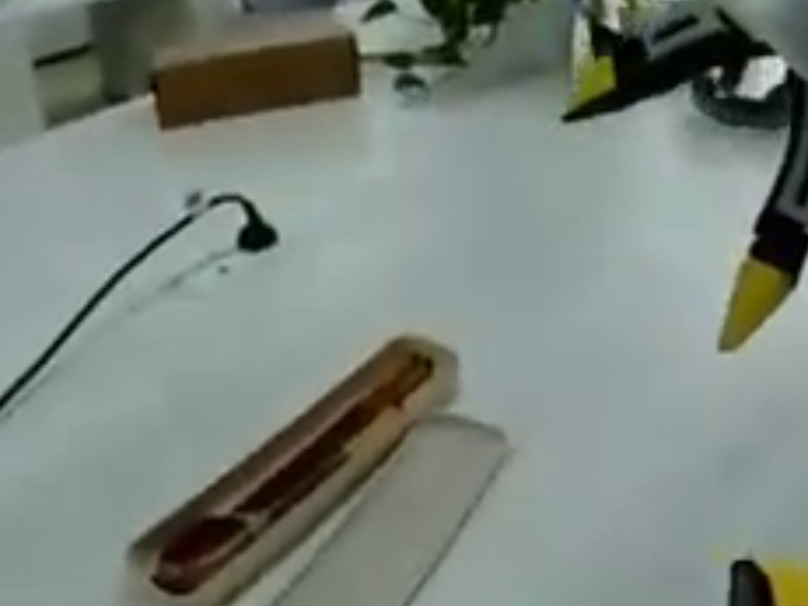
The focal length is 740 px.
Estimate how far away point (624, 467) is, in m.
0.386
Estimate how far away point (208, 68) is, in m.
1.007
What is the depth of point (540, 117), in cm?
91.8
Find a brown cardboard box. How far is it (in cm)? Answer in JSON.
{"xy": [267, 64], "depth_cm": 102.4}
